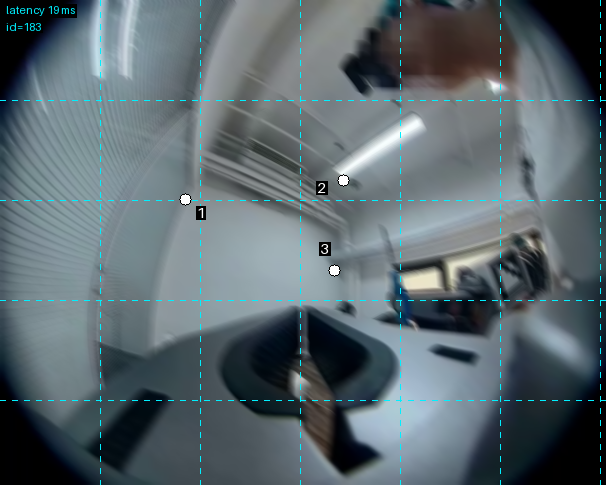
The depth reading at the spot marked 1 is 1.5 m.
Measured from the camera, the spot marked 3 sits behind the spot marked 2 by 0.4 m.
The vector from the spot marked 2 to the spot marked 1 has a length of 2.6 m.
